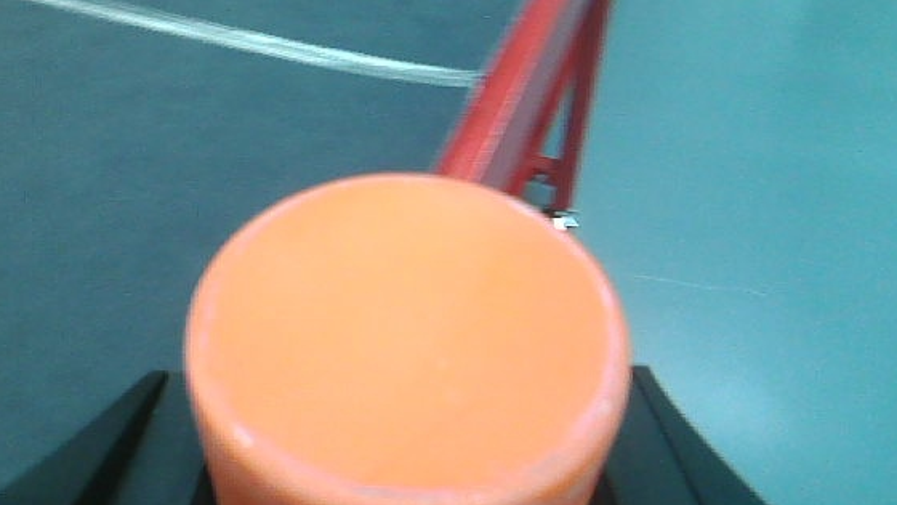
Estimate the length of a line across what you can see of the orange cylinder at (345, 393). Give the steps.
Actual span ≈ 4.7 cm
Edges: (189, 393), (627, 393)
Span in the image = 627 - 189 = 438 px
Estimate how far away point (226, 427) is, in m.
0.083
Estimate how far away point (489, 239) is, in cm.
10.5
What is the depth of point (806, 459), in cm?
124.9
